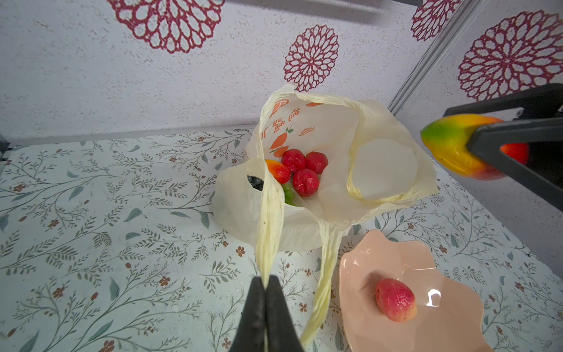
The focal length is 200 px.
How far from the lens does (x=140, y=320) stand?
0.275 metres

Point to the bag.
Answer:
(381, 165)

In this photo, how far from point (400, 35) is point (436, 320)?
2.235 ft

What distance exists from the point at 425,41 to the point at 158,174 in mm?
880

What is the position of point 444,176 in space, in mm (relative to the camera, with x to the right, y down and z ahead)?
(544, 9, 606)

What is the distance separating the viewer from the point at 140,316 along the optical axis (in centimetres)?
27.7

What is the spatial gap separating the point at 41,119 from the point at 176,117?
0.257 meters

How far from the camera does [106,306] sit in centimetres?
27.7

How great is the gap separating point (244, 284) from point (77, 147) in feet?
1.447

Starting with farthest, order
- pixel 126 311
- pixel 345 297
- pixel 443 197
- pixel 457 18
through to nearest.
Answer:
pixel 457 18, pixel 443 197, pixel 345 297, pixel 126 311

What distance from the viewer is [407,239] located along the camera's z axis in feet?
1.445

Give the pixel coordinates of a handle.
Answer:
(269,219)

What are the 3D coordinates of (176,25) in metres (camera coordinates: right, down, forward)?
(-0.176, -0.268, 0.379)

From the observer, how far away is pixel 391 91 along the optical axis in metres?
0.769

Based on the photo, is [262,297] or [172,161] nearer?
[262,297]

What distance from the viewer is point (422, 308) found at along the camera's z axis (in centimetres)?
34.5

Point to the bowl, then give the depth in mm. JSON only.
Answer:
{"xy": [396, 259], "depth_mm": 371}

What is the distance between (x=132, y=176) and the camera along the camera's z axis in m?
0.406

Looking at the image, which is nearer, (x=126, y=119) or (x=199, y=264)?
(x=199, y=264)

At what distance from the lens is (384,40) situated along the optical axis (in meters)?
0.584
